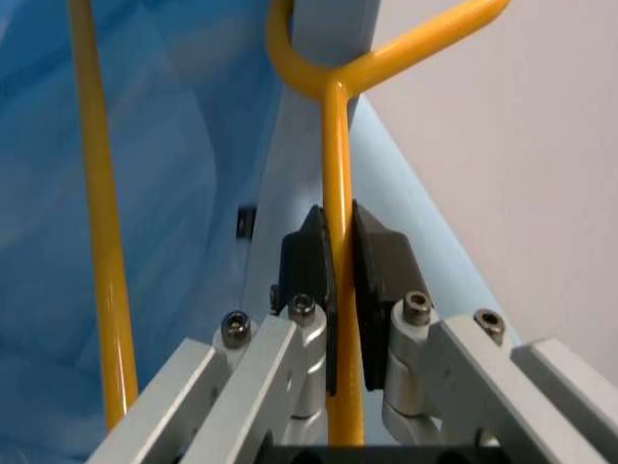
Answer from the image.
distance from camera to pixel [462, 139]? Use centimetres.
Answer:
Roughly 55.2 cm
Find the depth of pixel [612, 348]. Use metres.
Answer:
Roughly 0.512 m
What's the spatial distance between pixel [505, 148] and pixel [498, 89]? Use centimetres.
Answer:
Roughly 7.1 cm
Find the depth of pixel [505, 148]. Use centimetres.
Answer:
Roughly 53.2 cm
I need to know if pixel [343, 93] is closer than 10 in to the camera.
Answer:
Yes
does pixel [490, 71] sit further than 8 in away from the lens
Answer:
Yes
